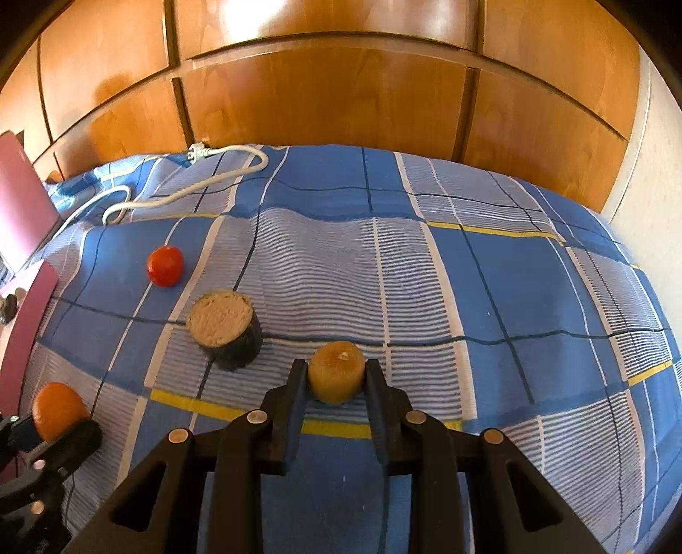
Looking at the picture, would you say the tan carrot chunk at (x=337, y=377) is left or right of the dark-skinned slice at (x=224, y=335)? -> right
if the fingers only open to 4 centimeters, is the tan carrot chunk at (x=337, y=377) too wide for them? True or false? -> False
